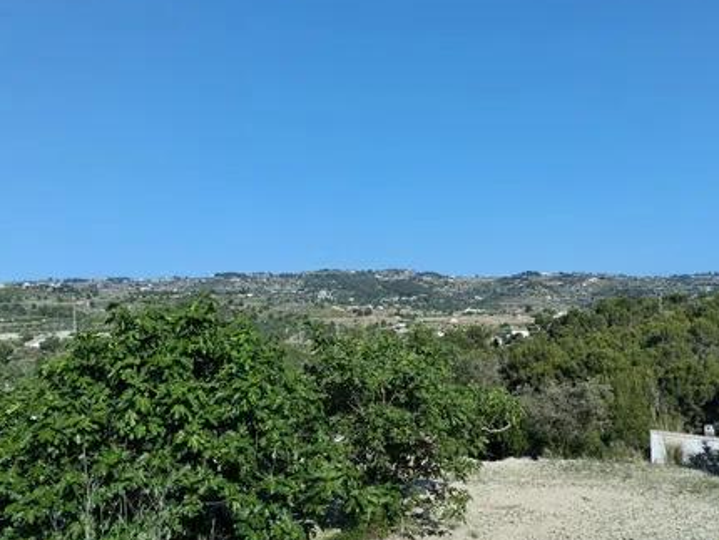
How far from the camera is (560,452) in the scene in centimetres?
1668

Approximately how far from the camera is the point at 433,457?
29.4 feet

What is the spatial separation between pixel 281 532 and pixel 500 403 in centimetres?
408

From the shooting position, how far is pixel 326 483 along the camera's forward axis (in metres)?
6.75

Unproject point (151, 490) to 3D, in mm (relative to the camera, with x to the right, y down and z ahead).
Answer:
(-1483, 1575, 6283)

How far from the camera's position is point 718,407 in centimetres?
2339

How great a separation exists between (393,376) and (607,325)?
29308mm

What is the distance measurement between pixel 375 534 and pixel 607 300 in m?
35.9

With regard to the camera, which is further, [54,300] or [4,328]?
[54,300]

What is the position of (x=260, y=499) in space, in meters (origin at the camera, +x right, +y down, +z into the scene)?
(-0.76, 1.76, 6.73)

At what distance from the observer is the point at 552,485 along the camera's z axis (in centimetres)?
1181

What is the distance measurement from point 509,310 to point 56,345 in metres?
52.9

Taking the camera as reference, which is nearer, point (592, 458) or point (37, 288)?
point (592, 458)

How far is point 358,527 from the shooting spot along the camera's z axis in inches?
322

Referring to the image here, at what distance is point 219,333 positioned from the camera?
24.4ft

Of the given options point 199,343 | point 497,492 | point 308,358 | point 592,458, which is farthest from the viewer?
point 592,458

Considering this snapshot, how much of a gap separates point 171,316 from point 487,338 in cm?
2794

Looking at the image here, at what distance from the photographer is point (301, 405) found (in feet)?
25.1

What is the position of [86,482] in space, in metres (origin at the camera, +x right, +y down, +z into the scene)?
(-1.83, 1.43, 5.93)

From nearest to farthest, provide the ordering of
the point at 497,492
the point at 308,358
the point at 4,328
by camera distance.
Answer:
the point at 308,358 < the point at 497,492 < the point at 4,328

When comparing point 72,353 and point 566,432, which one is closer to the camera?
point 72,353

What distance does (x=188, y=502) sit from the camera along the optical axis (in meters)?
6.45

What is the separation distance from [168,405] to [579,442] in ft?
39.2
